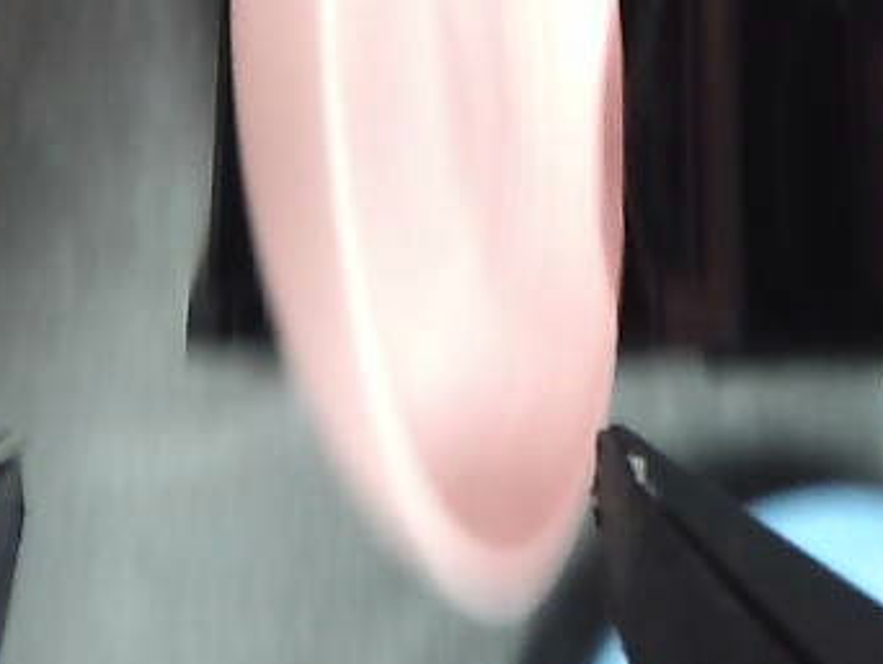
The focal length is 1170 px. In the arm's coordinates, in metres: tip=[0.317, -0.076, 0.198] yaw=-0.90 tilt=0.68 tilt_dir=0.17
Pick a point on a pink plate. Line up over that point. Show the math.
Pink plate: pixel (429, 60)
Spot straight below the gripper: (56, 462)
Gap right in the image ~ 0.066 m
Gap up in the image ~ 0.086 m
Image right, in the arm's axes = (cos(yaw), sin(yaw)) = (cos(-0.90), sin(-0.90)) = (0.622, -0.783)
Image up, in the arm's axes = (-sin(yaw), cos(yaw)) = (0.783, 0.622)
Move = gap right * image right + gap up * image up = 0.066 * (0.622, -0.783) + 0.086 * (0.783, 0.622) = (0.108, 0.002) m
New position = tip + move = (0.317, -0.076) + (0.108, 0.002) = (0.425, -0.074) m
Length of the move = sqrt(0.108**2 + 0.002**2) = 0.108 m
Lined up to begin with (within 0.02 m)? 0.108 >= 0.02, so no
